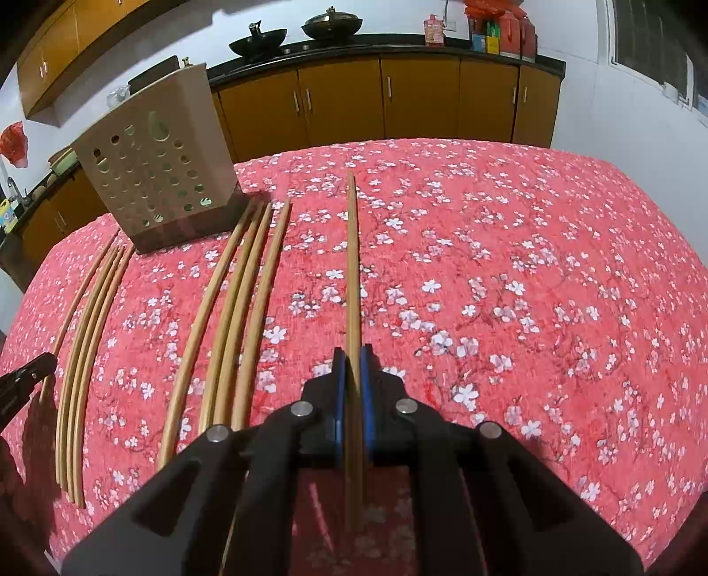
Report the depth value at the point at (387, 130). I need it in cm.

about 120.9 centimeters

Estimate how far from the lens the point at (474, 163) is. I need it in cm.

about 26.4 centimeters

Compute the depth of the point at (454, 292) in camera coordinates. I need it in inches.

about 5.9 inches

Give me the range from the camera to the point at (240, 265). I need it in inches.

about 7.0 inches

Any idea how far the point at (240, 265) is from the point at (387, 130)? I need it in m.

about 1.321 meters

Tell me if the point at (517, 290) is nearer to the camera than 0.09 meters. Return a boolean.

false

